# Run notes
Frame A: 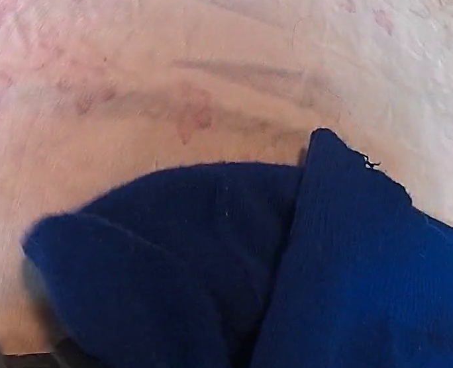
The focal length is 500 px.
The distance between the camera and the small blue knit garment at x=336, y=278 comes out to 178 mm.
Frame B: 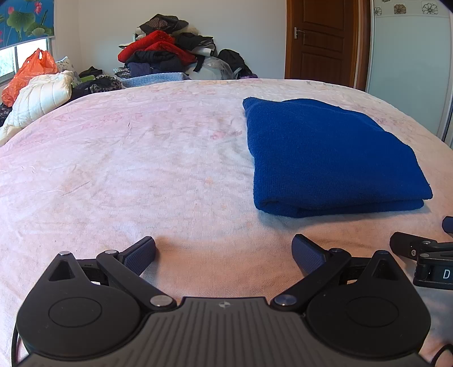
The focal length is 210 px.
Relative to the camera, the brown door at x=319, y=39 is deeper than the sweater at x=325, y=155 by 1611 mm.
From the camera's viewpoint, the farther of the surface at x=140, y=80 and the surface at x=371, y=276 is the surface at x=140, y=80.
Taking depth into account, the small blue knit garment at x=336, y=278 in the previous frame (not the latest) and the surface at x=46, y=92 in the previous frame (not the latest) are 122 mm apart.
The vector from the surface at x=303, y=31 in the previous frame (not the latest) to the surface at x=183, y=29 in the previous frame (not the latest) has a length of 84 mm.
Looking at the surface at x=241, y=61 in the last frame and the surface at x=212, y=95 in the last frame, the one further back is the surface at x=241, y=61 in the last frame.
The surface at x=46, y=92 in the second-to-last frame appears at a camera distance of 157 mm.
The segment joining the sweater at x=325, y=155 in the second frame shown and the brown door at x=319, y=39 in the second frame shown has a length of 2537 mm.
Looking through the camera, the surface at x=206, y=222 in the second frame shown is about 164 mm away.
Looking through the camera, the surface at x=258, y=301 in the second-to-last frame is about 161 mm away.
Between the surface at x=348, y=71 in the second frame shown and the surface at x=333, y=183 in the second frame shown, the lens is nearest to the surface at x=333, y=183 in the second frame shown.
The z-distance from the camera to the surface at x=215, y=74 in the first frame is 207 mm.
